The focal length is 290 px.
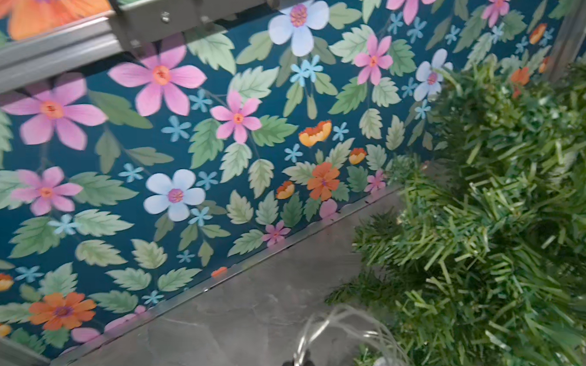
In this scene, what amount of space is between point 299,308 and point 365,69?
389 mm

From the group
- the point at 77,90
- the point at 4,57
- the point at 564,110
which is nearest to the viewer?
the point at 564,110

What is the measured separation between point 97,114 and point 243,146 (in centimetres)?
19.0

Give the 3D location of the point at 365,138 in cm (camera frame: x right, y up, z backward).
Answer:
(14.0, 7.7, -56.9)

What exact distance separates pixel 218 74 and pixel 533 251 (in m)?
0.380

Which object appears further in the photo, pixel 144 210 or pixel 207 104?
pixel 144 210

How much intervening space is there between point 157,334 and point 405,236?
48.7cm

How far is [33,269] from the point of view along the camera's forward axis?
1.401ft

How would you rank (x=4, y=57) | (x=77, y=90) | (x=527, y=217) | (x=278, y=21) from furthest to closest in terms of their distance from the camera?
(x=278, y=21)
(x=77, y=90)
(x=4, y=57)
(x=527, y=217)

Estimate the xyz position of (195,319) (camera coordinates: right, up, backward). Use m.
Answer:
(-0.169, -0.225, -0.496)

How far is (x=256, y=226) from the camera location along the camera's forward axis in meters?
0.561

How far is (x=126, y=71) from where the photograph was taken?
36.0 cm

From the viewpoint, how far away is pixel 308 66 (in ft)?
1.484

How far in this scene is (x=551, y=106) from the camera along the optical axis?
0.128m

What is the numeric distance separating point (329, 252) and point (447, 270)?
0.375 metres

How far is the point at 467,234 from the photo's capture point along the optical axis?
0.165 meters

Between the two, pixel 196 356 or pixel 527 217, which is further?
pixel 196 356

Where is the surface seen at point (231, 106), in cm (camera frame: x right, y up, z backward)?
(-8.7, 10.1, -43.3)

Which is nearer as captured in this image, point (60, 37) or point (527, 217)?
point (527, 217)

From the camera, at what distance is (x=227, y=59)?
39.9 cm

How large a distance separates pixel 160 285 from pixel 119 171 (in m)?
0.228

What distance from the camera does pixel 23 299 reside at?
0.442m

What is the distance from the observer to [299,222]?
0.603 m
